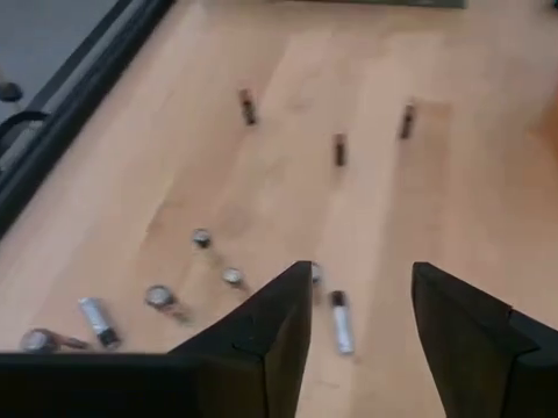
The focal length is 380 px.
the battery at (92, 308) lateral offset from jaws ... Left 18 cm.
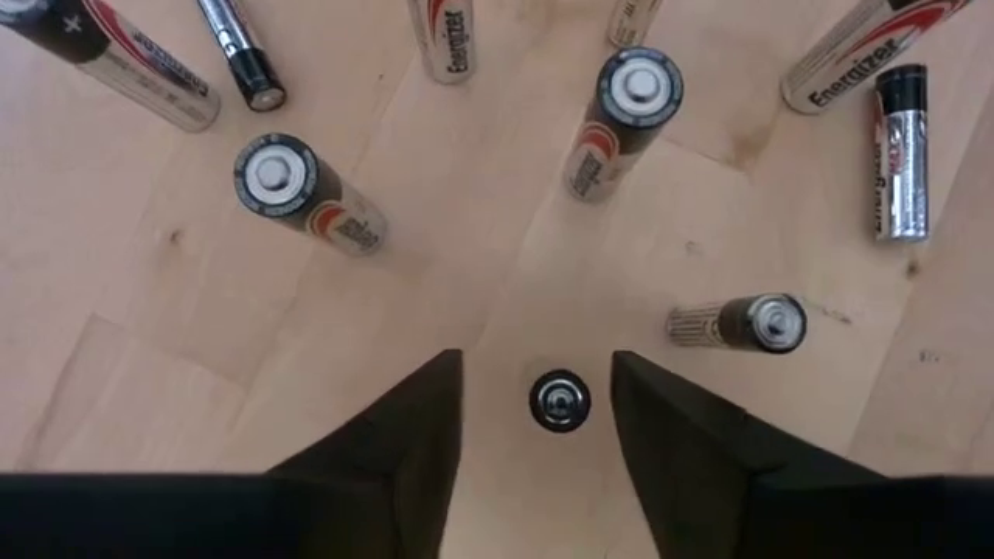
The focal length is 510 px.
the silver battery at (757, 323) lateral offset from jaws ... Right 3 cm.
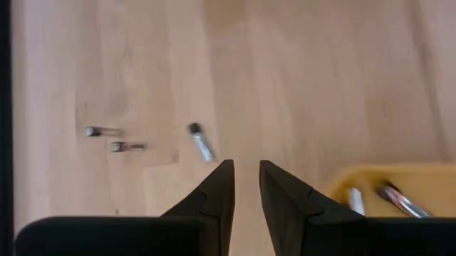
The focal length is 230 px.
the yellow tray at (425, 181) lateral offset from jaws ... Right 15 cm.
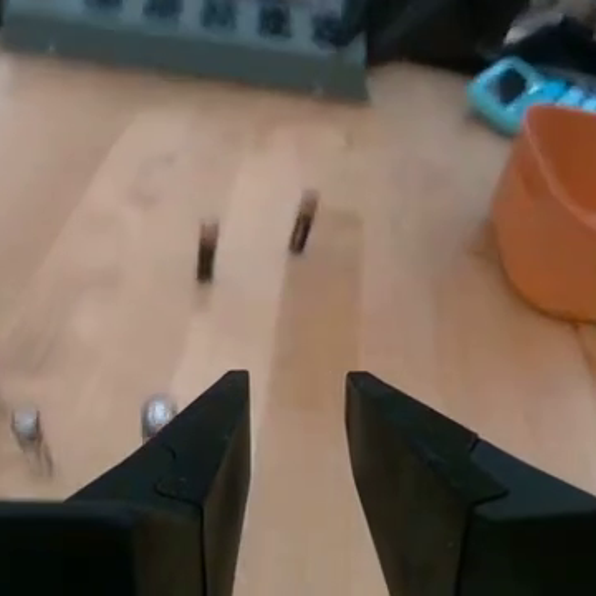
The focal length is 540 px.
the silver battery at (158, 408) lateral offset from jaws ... Left 5 cm.
